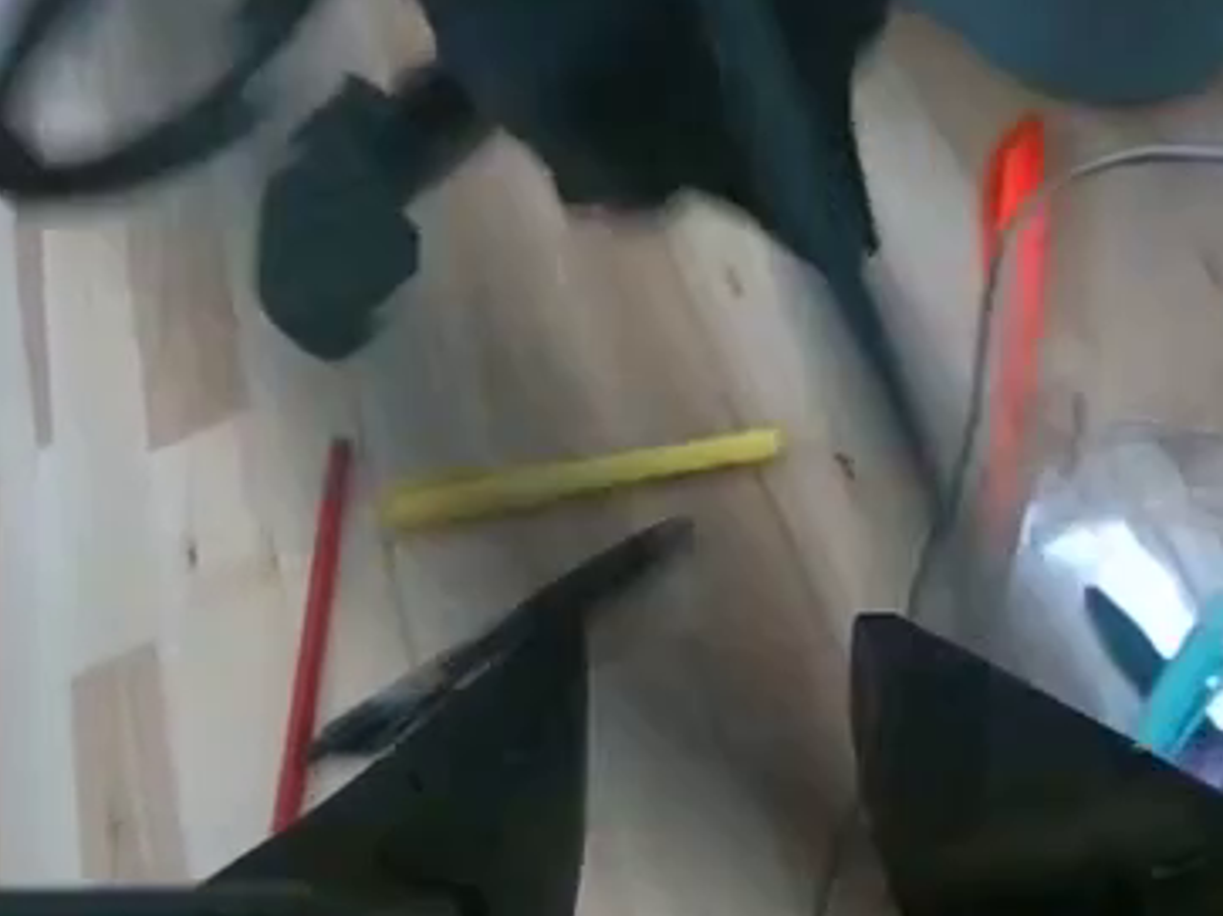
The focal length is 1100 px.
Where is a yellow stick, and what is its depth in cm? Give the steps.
Position in the image: (471, 495)
Opposite edges: (384, 510), (781, 444)
Span in the image = sqrt((781 - 384)^2 + (510 - 444)^2) = 402 px
True span ≈ 13.4 cm
Depth = focal length * true span / span in the image = 1100 * 13.4 / 402 = 36.7 cm
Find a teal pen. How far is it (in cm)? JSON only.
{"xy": [1194, 677], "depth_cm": 25.1}
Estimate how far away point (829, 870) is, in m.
0.285
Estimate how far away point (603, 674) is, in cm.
32.5
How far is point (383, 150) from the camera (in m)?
0.200
